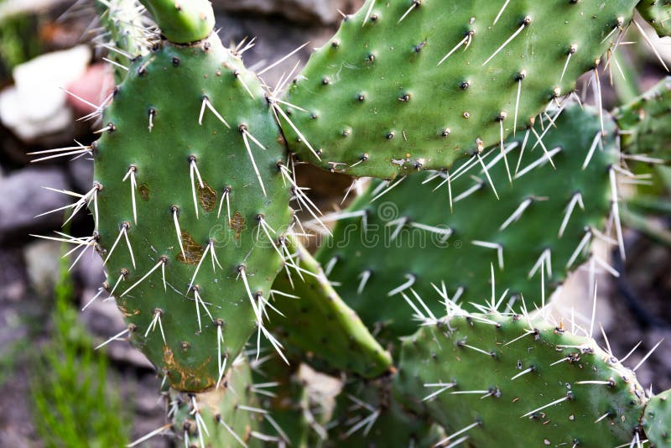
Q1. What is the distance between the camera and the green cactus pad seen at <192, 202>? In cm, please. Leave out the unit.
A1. 71.0

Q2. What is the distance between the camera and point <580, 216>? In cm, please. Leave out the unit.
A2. 87.4

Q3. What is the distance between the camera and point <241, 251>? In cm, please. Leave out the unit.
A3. 72.6

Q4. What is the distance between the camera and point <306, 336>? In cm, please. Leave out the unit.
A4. 89.6

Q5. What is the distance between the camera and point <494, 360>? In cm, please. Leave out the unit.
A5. 76.6

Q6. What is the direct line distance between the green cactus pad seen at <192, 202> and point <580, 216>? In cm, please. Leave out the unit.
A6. 35.4

